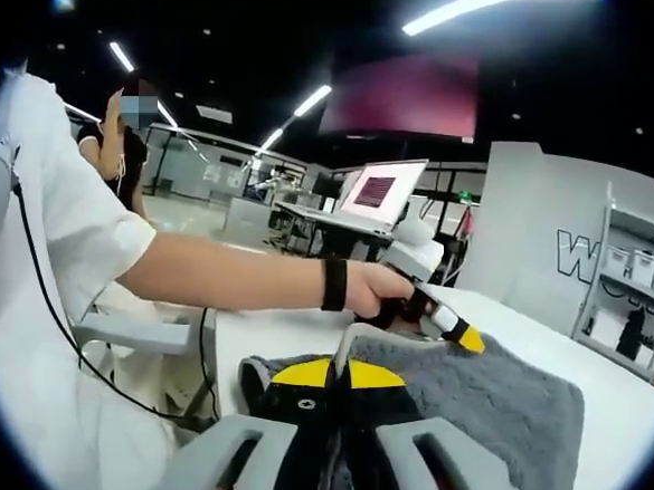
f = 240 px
<question>Is the gap between the camera and the spot at pixel (212, 84) smaller than 20 ft? Answer yes or no.</question>
<answer>yes</answer>
<question>How far away from the viewer does the spot at pixel (178, 186) sit (feet)? A rough figure will do.</question>
<answer>The depth is 16 ft.</answer>
<question>Report the point-to-point distance between the spot at pixel (485, 191) and the spot at pixel (199, 144). (in feet) A rough figure will do.</question>
<answer>They're about 19 ft apart.</answer>
<question>Give me the range from the camera to the spot at pixel (514, 197). (in feet) A rough figure will do.</question>
<answer>Close to 7 ft.</answer>
